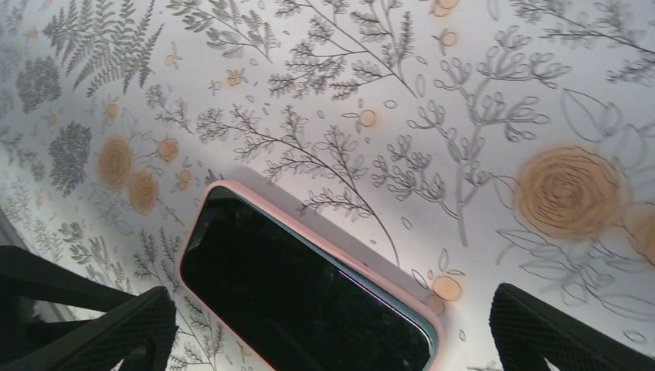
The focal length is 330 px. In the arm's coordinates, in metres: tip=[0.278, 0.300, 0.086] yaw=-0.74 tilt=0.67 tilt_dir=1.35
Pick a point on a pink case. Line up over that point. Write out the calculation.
Pink case: pixel (232, 185)
Going straight down, the gripper lands at: (393, 273)
Offset right in the picture ≈ -0.091 m
Offset up in the picture ≈ 0.048 m
Picture right, in the arm's axes = (cos(yaw), sin(yaw)) = (cos(-0.74), sin(-0.74)) = (0.738, -0.674)
Picture up, in the arm's axes = (-sin(yaw), cos(yaw)) = (0.674, 0.738)
Move = offset right * picture right + offset up * picture up = -0.091 * (0.738, -0.674) + 0.048 * (0.674, 0.738) = (-0.035, 0.097) m
Target = tip + move = (0.278, 0.300) + (-0.035, 0.097) = (0.243, 0.397) m
Distance to move = sqrt((-0.035)^2 + 0.097^2) = 0.103 m
Lined up before the move (within 0.02 m)? 0.103 >= 0.02, so no
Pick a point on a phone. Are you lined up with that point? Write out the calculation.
Phone: pixel (312, 311)
Going straight down, the gripper lands at: (393, 273)
Offset right in the picture ≈ -0.038 m
Offset up in the picture ≈ -0.019 m
Picture right, in the arm's axes = (cos(yaw), sin(yaw)) = (cos(-0.74), sin(-0.74)) = (0.738, -0.674)
Picture up, in the arm's axes = (-sin(yaw), cos(yaw)) = (0.674, 0.738)
Move = offset right * picture right + offset up * picture up = -0.038 * (0.738, -0.674) + (-0.019) * (0.674, 0.738) = (-0.041, 0.012) m
Target = tip + move = (0.278, 0.300) + (-0.041, 0.012) = (0.237, 0.312) m
Distance to move = sqrt((-0.041)^2 + 0.012^2) = 0.043 m
Lined up (within 0.02 m)? 0.043 >= 0.02, so no
